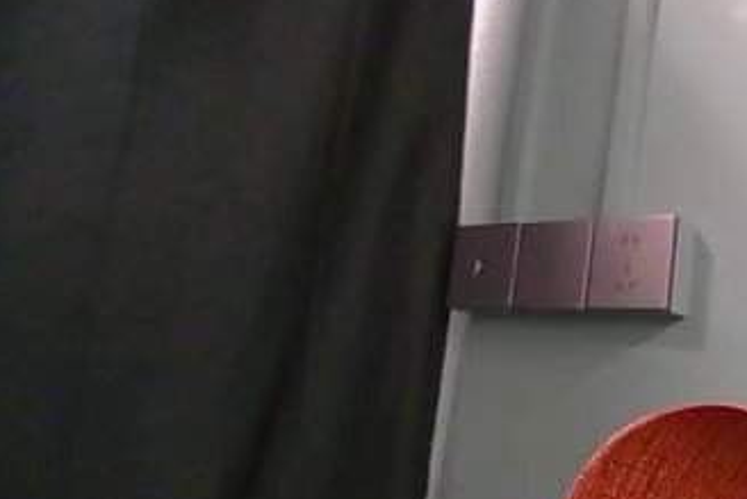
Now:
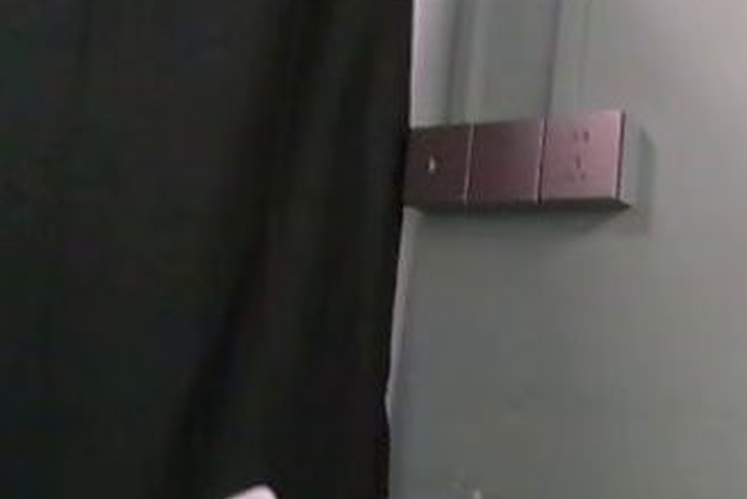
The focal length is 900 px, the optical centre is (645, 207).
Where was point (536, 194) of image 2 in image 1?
[582, 300]
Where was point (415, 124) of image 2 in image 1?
[464, 222]
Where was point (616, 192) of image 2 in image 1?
[667, 302]
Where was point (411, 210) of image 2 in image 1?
[457, 312]
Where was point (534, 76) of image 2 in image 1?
[586, 173]
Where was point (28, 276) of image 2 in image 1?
[54, 384]
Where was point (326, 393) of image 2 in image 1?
out of view
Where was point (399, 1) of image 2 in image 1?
[453, 94]
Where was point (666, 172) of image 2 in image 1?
[722, 280]
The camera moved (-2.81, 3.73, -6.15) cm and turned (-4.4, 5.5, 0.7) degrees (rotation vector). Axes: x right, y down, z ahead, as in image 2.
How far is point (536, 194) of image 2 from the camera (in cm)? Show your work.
Same point in image 1: (582, 300)
Lens distortion: small
Corrected for the turn = (582, 300) rotated by (4.4, -5.5, -0.7) degrees = (496, 232)
Shift in x = 496 - 536 = -40 px
Pixels from centre = 496 - 645 = -149 px
Depth = (focal length × move right - pixels from centre × move ahead) / shift = (900 × (-2.81) - (-149) × (-6.15)) / (-40) = (-2529 - 916.35) / (-40) = -3445.35 / (-40) = 86.1 cm
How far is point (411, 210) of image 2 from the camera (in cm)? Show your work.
Same point in image 1: (457, 312)
Lens distortion: small
Corrected for the turn = (457, 312) rotated by (4.4, -5.5, -0.7) degrees = (367, 247)
Shift in x = 367 - 411 = -44 px
Pixels from centre = 367 - 645 = -278 px
Depth = (focal length × move right - pixels from centre × move ahead) / shift = (900 × (-2.81) - (-278) × (-6.15)) / (-44) = (-2529 - 1709.7) / (-44) = -4238.7 / (-44) = 96.3 cm
